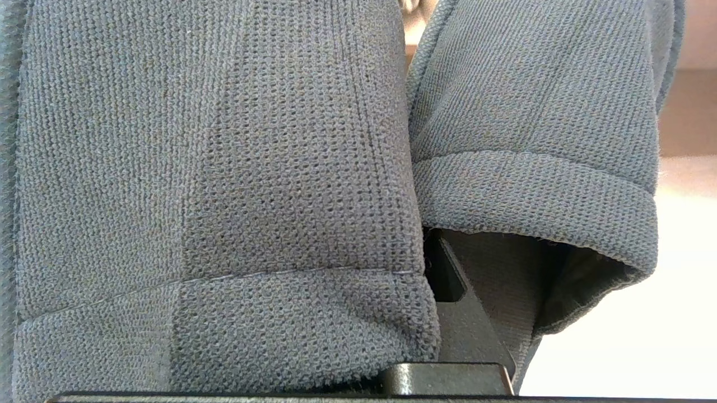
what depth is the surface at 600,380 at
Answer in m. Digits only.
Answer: 0.66
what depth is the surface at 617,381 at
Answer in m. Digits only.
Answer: 0.67
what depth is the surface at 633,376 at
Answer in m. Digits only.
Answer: 0.66
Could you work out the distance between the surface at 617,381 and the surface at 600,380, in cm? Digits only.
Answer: 3
